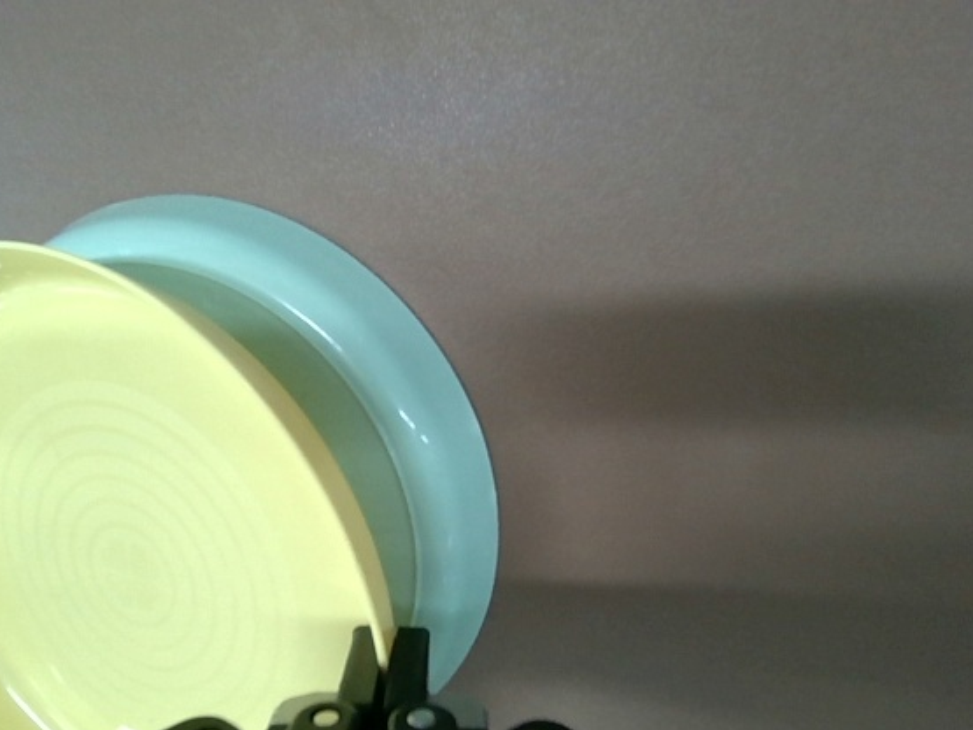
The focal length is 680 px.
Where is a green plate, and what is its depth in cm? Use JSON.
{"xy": [404, 423], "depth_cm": 18.0}
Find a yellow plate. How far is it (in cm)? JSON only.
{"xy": [106, 529], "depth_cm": 19.8}
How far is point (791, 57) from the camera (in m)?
0.139
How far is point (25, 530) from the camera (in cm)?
20.9
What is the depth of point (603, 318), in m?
0.163
